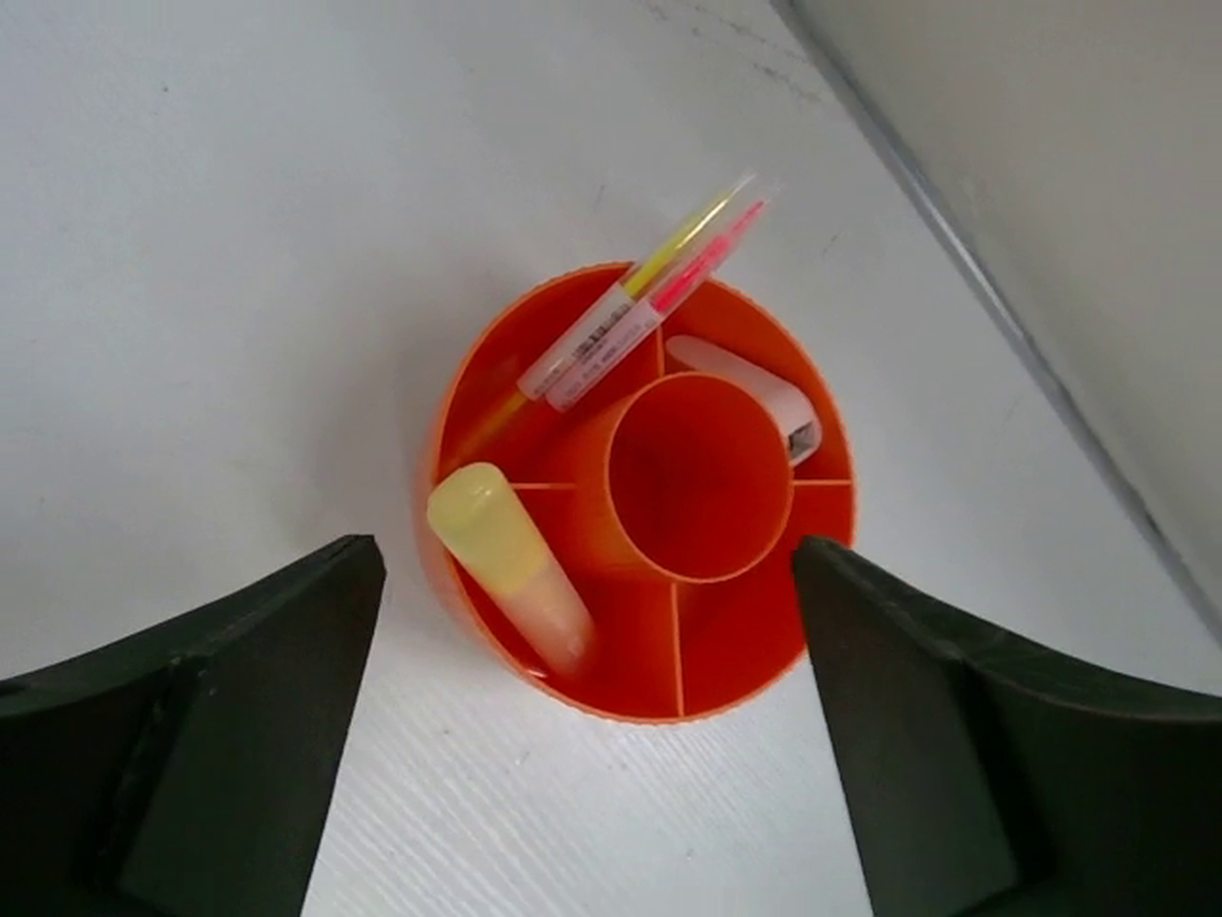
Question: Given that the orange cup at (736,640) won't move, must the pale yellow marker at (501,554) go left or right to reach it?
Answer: Right.

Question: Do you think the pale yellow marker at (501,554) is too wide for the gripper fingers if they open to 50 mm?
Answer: No.

